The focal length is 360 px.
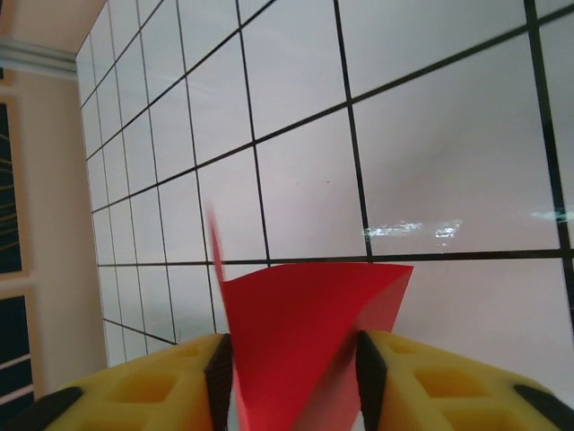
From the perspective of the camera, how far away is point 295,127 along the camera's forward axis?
26.3 cm

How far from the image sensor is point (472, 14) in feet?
0.558

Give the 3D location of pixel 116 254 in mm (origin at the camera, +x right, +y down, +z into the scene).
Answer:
(-280, 58, 579)

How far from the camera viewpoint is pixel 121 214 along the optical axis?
54.7 centimetres

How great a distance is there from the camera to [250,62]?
0.964ft

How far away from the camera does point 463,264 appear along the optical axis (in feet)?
0.598

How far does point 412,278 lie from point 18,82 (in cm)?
77.9

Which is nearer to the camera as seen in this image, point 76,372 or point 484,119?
point 484,119

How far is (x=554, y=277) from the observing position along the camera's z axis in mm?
154

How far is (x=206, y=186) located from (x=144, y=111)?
17.6 cm

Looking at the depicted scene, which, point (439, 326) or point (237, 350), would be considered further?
point (439, 326)

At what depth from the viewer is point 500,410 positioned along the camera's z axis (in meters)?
0.056

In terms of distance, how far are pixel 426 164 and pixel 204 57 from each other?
0.256 metres

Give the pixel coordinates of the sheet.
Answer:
[305,305]

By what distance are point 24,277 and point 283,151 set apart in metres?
0.599

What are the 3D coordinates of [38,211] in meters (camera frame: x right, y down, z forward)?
(-0.457, -0.014, 0.645)

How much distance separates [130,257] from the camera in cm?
53.1

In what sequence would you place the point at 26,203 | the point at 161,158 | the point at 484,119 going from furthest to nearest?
the point at 26,203 → the point at 161,158 → the point at 484,119
